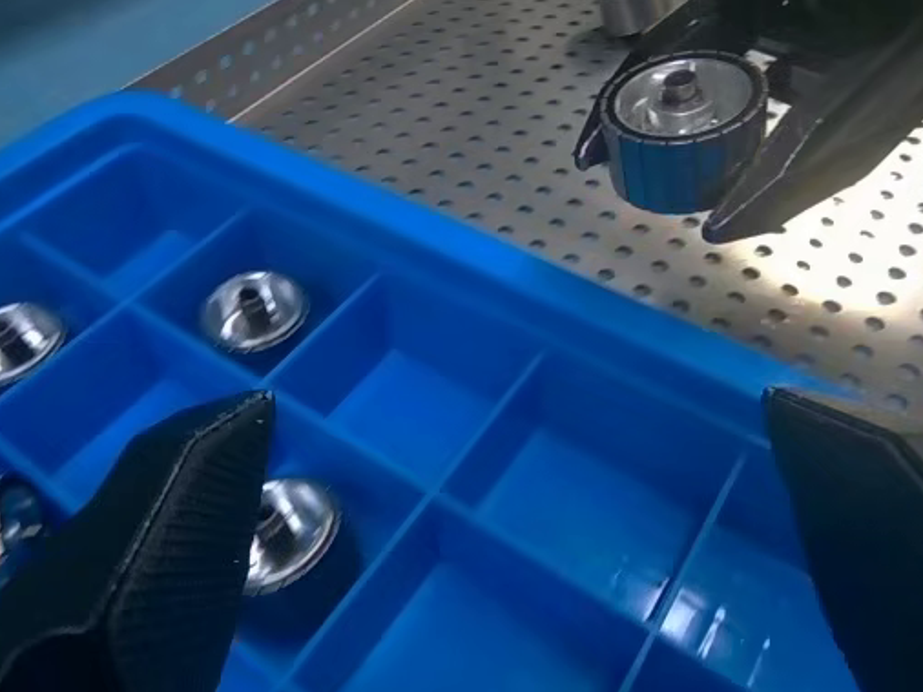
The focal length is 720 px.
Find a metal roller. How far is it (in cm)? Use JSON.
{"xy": [684, 114], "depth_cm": 16.3}
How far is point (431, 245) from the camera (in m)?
0.194
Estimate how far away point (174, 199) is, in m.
0.255
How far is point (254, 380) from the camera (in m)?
0.191
